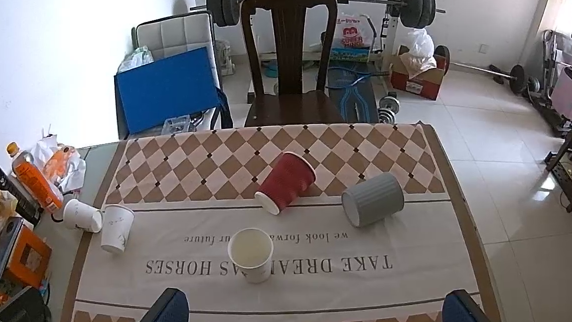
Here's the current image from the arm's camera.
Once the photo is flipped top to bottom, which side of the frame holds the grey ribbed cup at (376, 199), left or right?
Right.
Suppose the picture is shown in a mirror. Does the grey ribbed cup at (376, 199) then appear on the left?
Yes.
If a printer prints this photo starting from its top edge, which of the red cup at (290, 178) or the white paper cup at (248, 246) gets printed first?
The red cup.
